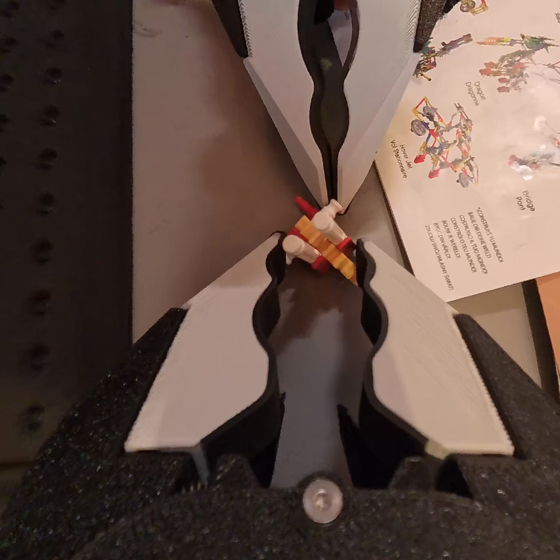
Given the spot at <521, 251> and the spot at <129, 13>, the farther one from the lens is the spot at <129, 13>.
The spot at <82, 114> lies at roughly 176 millimeters from the camera.
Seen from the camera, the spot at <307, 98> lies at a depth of 123 millimeters.
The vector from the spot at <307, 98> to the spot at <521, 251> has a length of 103 millimeters.
